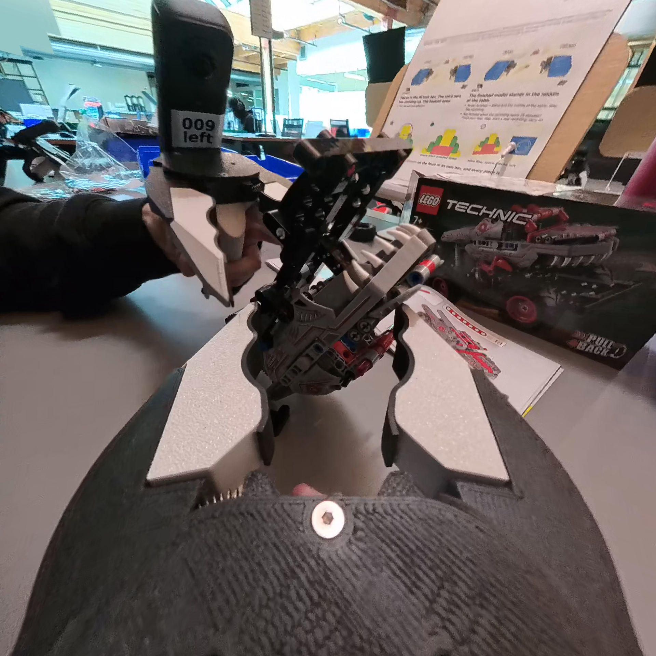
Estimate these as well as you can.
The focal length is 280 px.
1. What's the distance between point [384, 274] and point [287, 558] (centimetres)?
9.5
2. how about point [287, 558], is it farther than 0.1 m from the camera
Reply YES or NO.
NO
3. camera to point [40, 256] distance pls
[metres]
0.271
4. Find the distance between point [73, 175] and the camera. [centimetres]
80.8
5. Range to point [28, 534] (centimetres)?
14.6
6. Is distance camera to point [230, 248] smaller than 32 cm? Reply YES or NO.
YES
